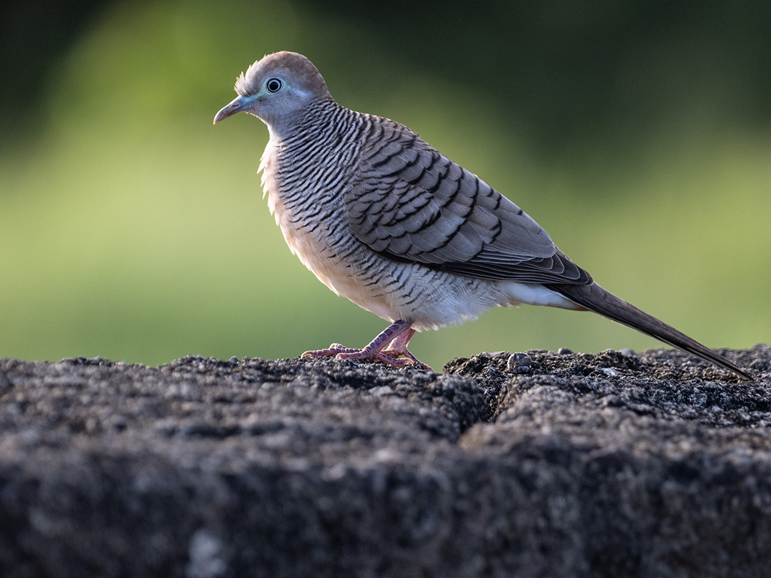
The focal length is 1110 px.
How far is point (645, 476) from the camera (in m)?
0.25
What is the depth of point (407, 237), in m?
0.38
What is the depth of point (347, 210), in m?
0.38
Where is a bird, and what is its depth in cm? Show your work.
Position in the image: (406, 220)
Edges: (221, 108), (749, 378)
Apparent size = sqrt((749 - 221)^2 + (378 - 108)^2) = 593 px
Physical size: about 20.8 cm
Distance from the camera = focal length * physical size / apparent size = 1110 * 20.8 / 593 = 38.9 cm
